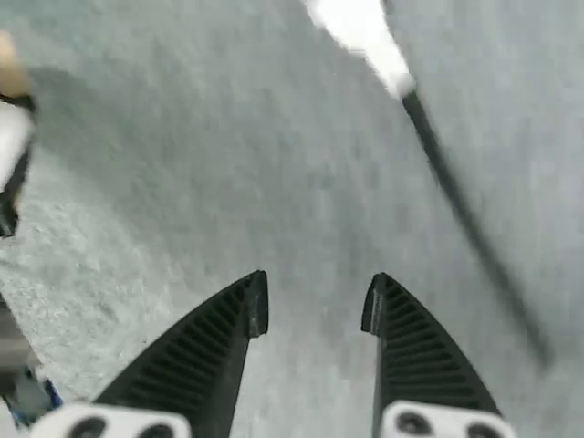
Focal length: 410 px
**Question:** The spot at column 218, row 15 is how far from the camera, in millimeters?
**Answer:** 160

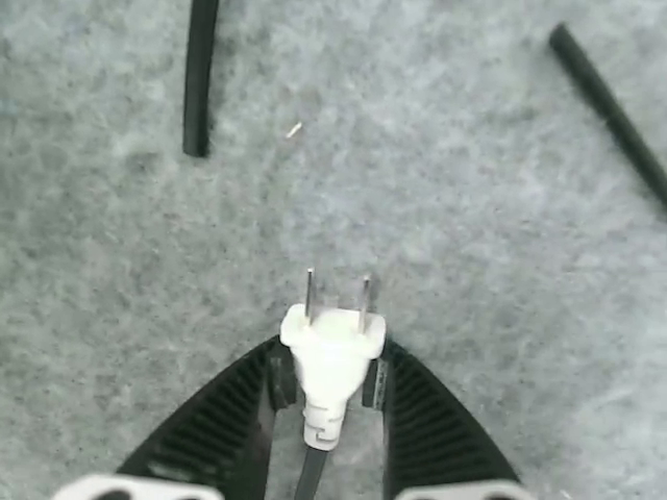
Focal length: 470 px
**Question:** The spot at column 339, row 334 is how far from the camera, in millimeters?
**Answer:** 110

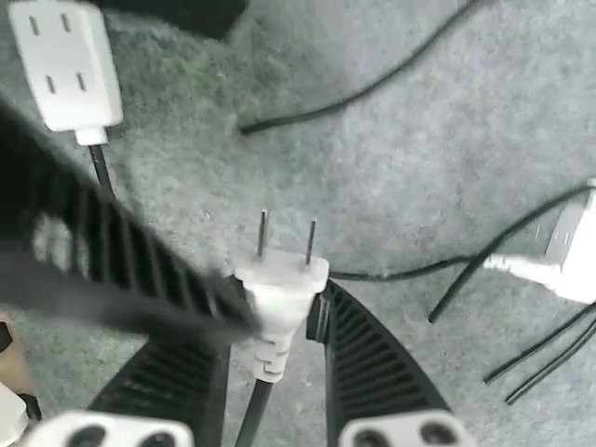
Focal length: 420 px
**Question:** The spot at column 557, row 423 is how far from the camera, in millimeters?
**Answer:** 309

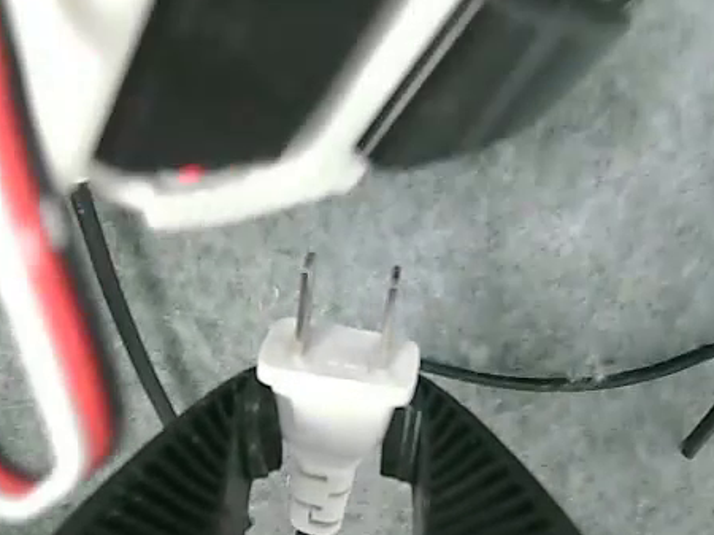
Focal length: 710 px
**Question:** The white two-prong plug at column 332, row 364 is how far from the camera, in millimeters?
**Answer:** 113

